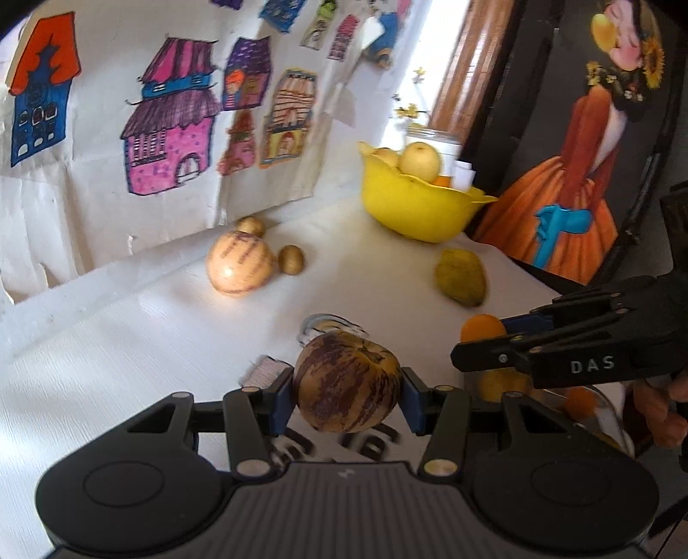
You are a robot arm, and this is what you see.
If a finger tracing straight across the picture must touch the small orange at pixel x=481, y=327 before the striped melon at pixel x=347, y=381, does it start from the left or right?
Right
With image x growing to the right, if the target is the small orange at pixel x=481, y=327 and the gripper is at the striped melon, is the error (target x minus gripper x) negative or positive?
Positive
